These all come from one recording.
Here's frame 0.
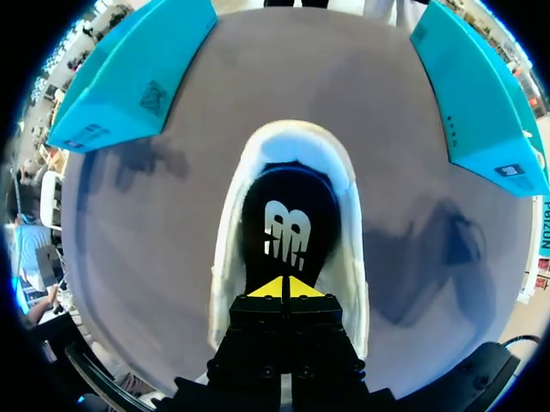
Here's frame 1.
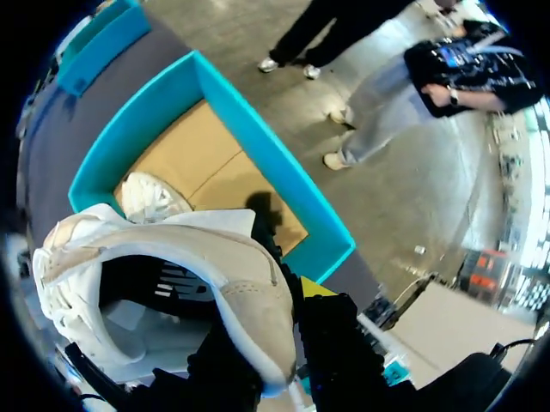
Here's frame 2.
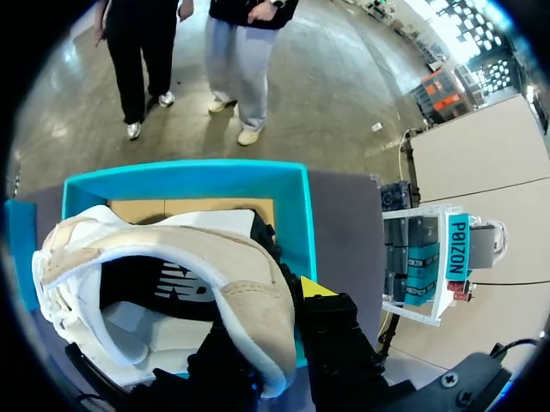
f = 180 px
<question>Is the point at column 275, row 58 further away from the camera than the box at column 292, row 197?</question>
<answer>yes</answer>
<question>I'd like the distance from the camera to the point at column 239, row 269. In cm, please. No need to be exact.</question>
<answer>8</answer>
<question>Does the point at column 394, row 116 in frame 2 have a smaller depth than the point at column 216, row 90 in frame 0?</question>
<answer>no</answer>
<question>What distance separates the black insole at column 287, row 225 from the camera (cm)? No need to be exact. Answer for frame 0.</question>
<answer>11</answer>
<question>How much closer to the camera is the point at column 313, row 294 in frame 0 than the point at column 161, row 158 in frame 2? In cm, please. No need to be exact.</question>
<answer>84</answer>
